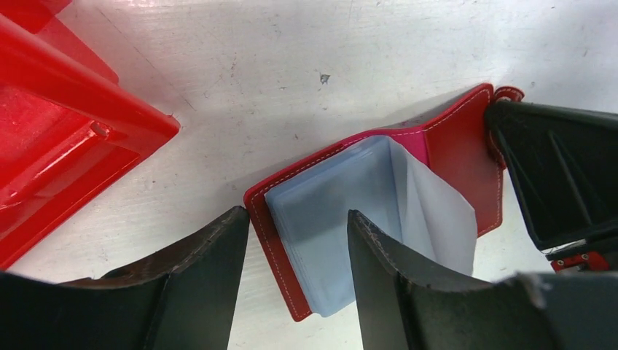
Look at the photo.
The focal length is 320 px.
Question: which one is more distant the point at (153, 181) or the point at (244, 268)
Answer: The point at (244, 268), by depth.

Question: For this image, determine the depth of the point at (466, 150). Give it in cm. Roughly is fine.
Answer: Estimated at 18 cm.

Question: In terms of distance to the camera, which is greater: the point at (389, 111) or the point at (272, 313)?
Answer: I think the point at (272, 313).

